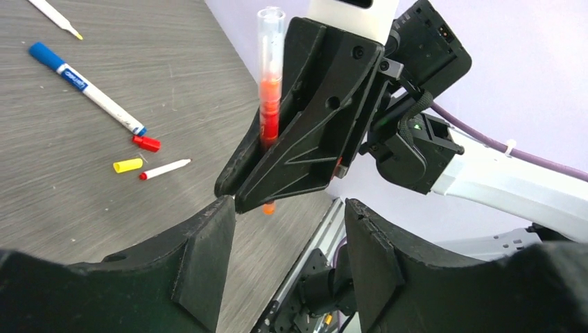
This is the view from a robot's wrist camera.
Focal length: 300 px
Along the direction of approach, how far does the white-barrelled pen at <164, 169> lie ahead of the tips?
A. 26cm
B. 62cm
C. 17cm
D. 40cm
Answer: C
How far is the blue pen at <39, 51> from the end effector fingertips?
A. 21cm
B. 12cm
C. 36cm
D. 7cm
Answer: C
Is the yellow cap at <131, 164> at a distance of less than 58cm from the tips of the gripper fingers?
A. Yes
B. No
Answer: A
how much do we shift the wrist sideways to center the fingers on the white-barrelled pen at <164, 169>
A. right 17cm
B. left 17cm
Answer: B
